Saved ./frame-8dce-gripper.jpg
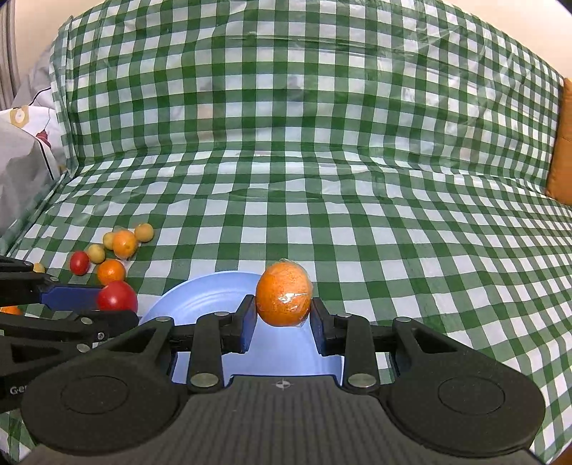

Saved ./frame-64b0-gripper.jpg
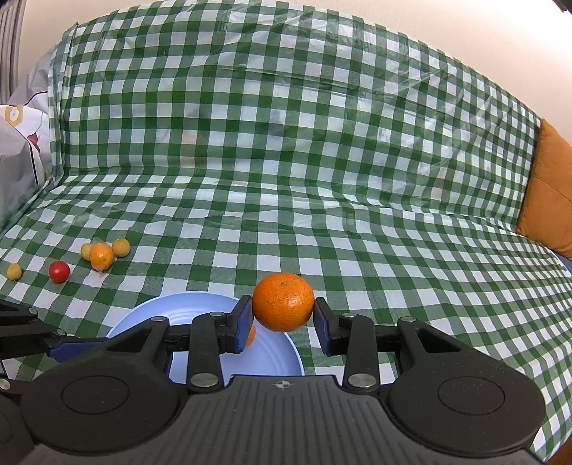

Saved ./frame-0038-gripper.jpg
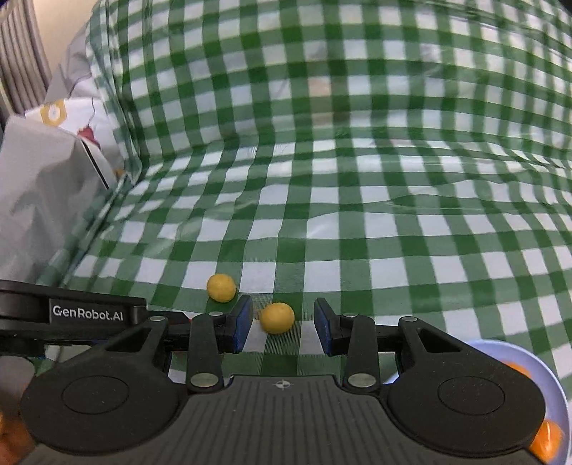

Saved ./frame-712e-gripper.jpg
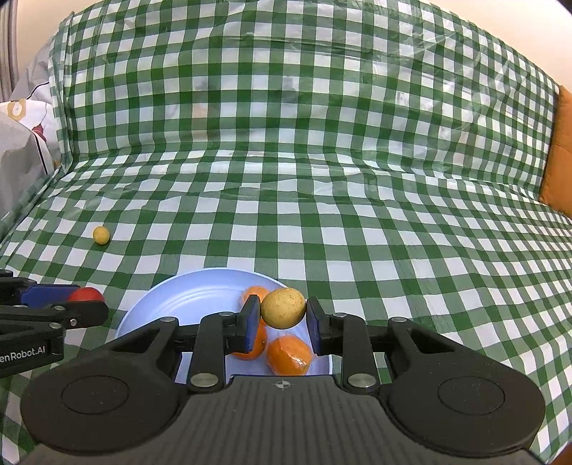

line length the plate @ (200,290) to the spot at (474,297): 35 cm
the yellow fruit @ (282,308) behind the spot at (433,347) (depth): 6 cm
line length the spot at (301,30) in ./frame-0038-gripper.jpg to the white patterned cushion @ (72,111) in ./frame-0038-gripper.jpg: 44 cm
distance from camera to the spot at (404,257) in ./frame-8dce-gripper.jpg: 34 cm
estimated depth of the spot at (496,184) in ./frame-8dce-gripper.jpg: 50 cm
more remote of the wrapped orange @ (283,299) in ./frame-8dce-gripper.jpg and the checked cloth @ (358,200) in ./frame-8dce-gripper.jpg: The checked cloth
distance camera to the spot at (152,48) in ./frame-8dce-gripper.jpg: 40 cm
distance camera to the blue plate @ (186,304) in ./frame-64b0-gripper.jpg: 28 cm
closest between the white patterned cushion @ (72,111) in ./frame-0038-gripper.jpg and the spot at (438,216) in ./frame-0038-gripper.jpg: The spot at (438,216) in ./frame-0038-gripper.jpg
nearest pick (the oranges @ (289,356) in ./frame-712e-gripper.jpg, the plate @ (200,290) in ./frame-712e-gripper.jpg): The oranges
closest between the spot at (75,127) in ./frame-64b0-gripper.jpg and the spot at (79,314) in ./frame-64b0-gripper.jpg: The spot at (79,314) in ./frame-64b0-gripper.jpg
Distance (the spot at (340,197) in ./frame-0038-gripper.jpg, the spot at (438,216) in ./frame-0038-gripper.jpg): 12 cm
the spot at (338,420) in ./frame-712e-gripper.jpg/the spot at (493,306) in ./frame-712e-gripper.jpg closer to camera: The spot at (338,420) in ./frame-712e-gripper.jpg
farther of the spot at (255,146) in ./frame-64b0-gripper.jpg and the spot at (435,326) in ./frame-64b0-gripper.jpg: The spot at (255,146) in ./frame-64b0-gripper.jpg
